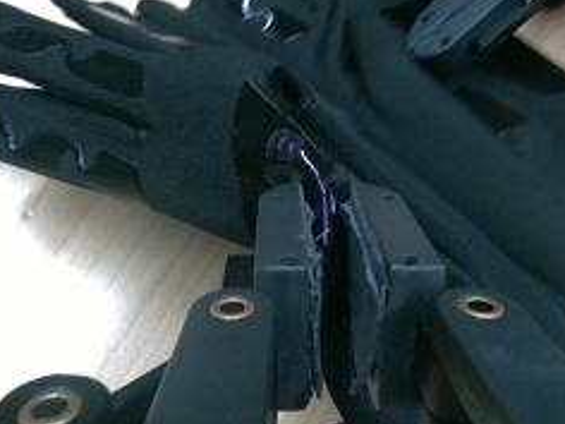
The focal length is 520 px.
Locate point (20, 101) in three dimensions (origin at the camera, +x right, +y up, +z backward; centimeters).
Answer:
(-5.9, 2.5, -11.9)

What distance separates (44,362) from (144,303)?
0.030 metres

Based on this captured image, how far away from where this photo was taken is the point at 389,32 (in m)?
0.195

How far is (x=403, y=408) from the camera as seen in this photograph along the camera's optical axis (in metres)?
0.086

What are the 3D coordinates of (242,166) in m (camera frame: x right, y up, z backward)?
(-0.009, 0.010, -0.117)

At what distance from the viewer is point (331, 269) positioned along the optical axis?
10.5cm

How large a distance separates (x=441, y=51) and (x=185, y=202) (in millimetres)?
114

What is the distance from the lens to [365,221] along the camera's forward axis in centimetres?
9.6

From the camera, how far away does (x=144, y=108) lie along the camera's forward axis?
0.396 ft

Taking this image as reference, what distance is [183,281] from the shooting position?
0.155 meters

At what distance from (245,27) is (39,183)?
88 mm

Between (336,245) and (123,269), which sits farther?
(123,269)

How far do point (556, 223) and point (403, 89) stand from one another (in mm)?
70

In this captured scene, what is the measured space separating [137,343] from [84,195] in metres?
0.049

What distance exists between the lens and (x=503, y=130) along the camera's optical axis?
19.2cm

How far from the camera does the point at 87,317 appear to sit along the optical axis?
0.145 m

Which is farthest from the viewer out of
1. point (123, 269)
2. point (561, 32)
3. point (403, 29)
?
point (561, 32)

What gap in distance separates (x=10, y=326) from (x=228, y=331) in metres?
0.098

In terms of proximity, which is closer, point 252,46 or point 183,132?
point 183,132

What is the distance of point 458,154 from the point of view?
178 mm

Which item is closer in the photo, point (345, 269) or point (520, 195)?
point (345, 269)

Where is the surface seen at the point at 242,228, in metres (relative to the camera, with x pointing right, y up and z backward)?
(-0.009, -0.004, -0.120)

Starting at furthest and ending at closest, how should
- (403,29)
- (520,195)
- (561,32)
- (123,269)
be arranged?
(561,32)
(403,29)
(520,195)
(123,269)
